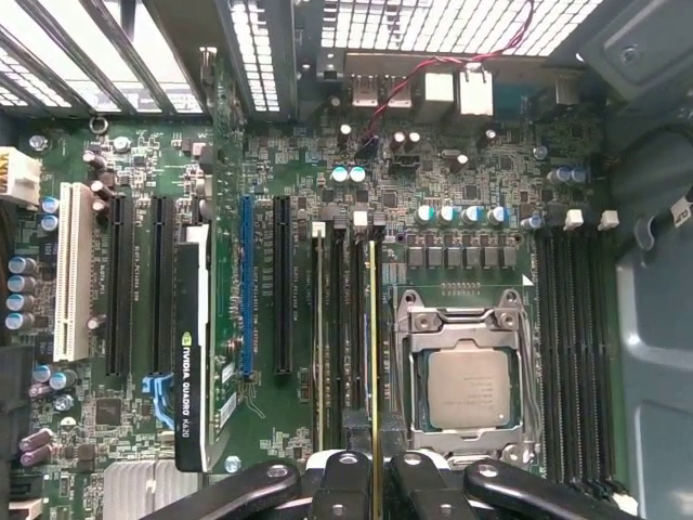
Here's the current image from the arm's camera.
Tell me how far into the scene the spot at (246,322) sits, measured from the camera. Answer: Around 8.4 inches
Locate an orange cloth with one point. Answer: Not visible
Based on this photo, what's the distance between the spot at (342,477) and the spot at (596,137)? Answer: Around 9.5 inches
